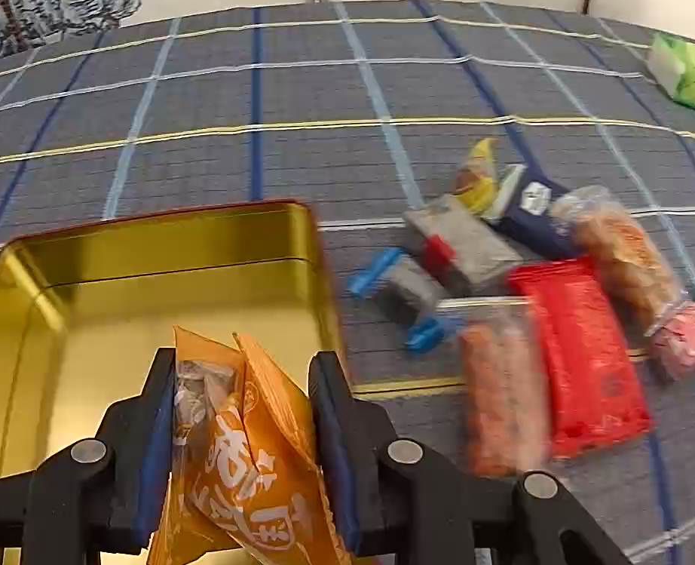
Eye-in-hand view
How far away from the viewer does the gold tin at pixel 48,337 sit (cm)? A rough figure will do.
Answer:
Close to 22 cm.
How far away does the spot at pixel 330,94 sit from the point where this was shot (cm)? A rough figure will do.
Answer:
Roughly 38 cm.
how far is it the gold tin at pixel 48,337 to the spot at pixel 356,488
Use cm. A rough figure will do.
Answer:
Estimated: 23 cm.
